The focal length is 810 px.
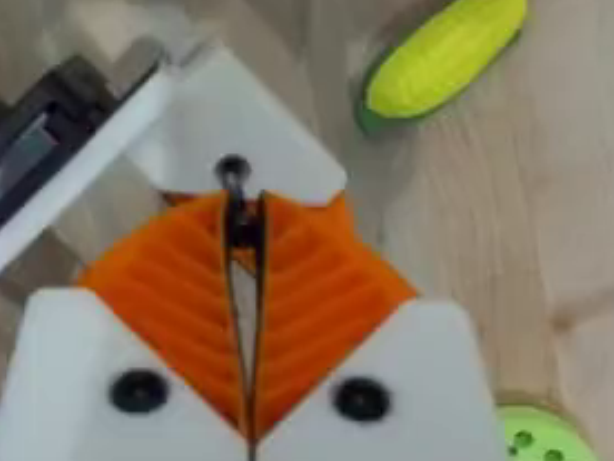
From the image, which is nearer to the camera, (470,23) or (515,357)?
(470,23)

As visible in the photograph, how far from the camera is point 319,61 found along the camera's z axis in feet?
1.28

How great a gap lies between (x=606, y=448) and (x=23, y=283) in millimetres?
321

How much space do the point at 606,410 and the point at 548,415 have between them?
0.04m

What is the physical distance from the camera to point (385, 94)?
369mm

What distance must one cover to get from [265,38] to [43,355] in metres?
0.27

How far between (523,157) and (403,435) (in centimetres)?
29.8

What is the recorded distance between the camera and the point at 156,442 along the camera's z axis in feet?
0.43

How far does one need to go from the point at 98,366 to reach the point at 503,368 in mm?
330

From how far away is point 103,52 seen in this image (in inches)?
14.98

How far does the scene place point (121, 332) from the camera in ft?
0.51

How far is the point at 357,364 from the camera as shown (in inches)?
6.07

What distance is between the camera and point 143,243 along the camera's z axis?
175 millimetres

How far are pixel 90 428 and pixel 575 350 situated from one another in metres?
0.35

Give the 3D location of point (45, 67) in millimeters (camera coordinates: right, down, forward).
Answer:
(-126, -79, 380)

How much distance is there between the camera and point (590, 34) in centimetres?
39.6

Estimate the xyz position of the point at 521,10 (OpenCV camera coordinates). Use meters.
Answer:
(0.096, -0.099, 0.371)

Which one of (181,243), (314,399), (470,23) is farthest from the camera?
(470,23)

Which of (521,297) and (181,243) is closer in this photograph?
(181,243)

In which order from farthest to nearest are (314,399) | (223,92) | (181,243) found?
(223,92) → (181,243) → (314,399)

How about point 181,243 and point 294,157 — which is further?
point 294,157

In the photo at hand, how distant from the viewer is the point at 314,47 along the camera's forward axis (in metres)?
0.39

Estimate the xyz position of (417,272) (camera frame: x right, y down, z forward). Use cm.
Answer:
(5.5, 2.1, 42.3)
